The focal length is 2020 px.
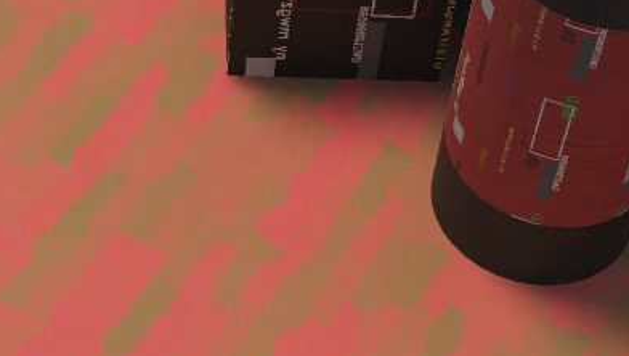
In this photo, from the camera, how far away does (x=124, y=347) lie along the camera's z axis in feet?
2.579

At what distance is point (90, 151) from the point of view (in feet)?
2.769

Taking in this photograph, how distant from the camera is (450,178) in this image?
81.3cm

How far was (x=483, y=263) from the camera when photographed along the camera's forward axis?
0.823 m
